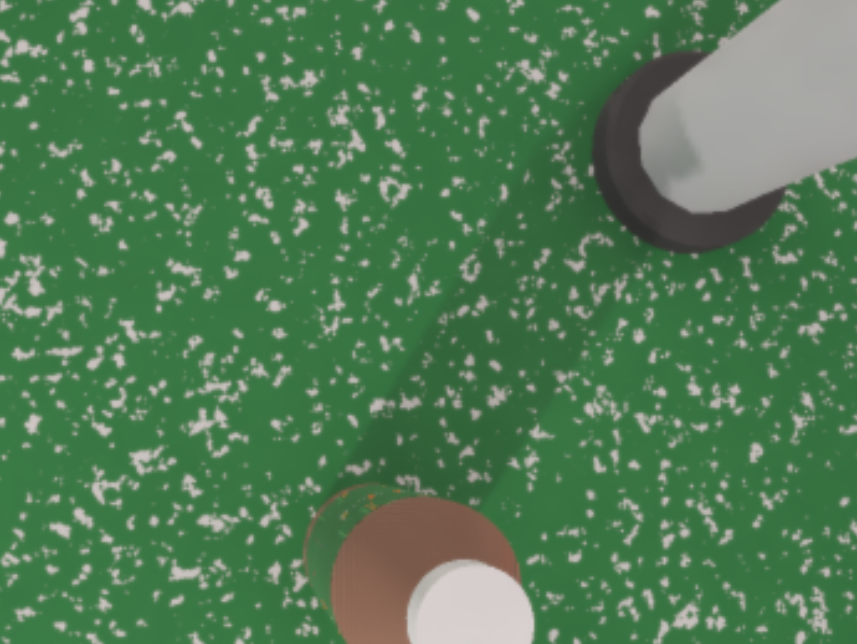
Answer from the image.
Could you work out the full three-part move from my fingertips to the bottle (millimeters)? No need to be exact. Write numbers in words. left by seventeen millimetres; up by three millimetres; forward by one hundred twenty-nine millimetres
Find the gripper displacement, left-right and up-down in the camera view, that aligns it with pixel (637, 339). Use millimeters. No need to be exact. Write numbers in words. right by eighty-seven millimetres; up by sixty-nine millimetres
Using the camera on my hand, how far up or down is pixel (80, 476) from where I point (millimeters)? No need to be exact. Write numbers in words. up by fourteen millimetres
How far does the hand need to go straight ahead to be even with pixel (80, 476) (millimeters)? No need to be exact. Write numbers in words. two hundred fifty-six millimetres
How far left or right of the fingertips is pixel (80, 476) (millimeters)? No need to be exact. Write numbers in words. left by one hundred forty-five millimetres
